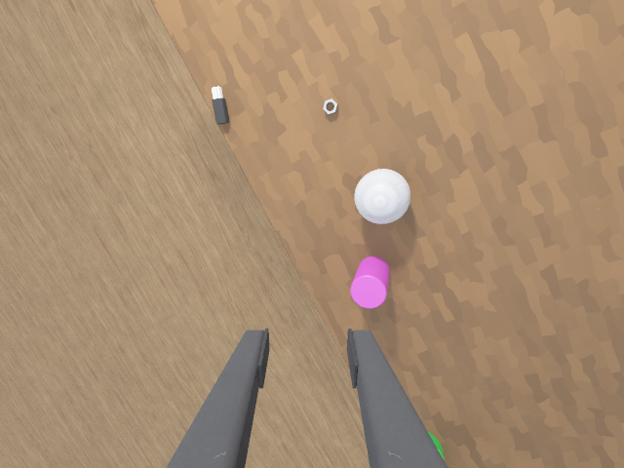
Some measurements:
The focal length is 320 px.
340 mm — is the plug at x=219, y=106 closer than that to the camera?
No
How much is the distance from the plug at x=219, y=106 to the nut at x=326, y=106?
Approximately 146 mm
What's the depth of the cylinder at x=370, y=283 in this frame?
Approximately 382 mm
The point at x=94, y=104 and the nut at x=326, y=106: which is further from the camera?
The point at x=94, y=104
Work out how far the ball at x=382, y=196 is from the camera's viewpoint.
Approximately 357 mm
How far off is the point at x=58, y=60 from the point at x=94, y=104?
Approximately 268 mm
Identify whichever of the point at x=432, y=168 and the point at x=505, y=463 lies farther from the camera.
The point at x=505, y=463
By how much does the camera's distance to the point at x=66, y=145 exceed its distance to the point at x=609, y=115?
Approximately 1356 mm
